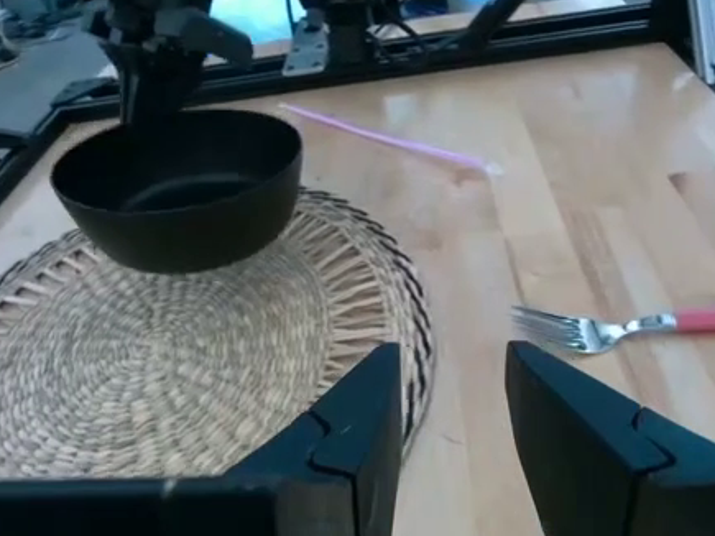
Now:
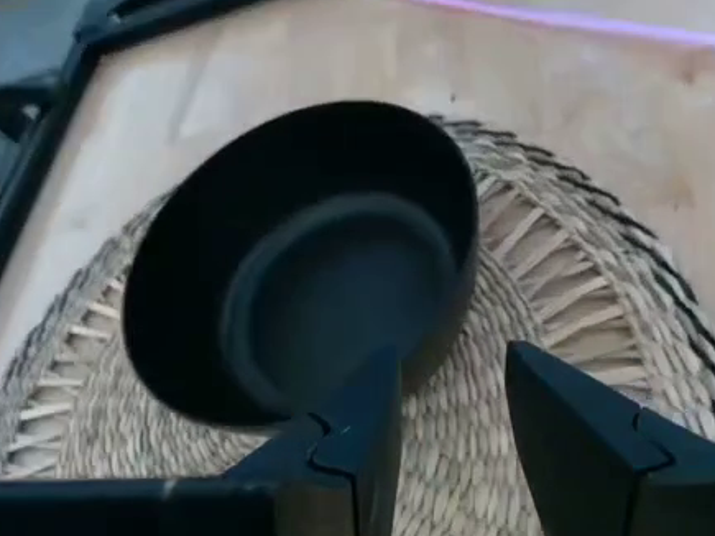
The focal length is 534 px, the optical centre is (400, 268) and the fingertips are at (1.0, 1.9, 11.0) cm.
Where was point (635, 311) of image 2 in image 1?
[388, 300]
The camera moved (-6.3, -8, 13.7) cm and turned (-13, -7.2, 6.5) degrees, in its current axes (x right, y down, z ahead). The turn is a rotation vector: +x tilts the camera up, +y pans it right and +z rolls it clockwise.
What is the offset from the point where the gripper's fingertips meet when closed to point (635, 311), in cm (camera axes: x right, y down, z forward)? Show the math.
Same point in image 1: (388, 300)
Lens distortion: small
Without the rotation = (388, 300) rotated by (13, 7.2, -6.5) degrees = (453, 175)
Parallax in x = 453 - 635 = -182 px
Pixels from centre = 453 - 400 = 53 px
Depth = (focal length * move right - pixels from centre * move ahead) / parallax = (534 * (-6.3) - 53 * 13.7) / (-182) = (-3364.2 - 726.1) / (-182) = -4090.3 / (-182) = 22.5 cm
Right of the camera = (x - centre x) * depth / focal length = (635 - 400) * 22.5 / 534 = 9.9 cm
Down from the camera = (y - centre y) * depth / focal length = (311 - 268) * 22.5 / 534 = 1.8 cm
Offset = (right, down, depth) - fingertips = (9.9, 1.8, 22.5) - (1.0, 1.9, 11.0) = (8.9, -0.1, 11.5) cm
Between the fingers? no
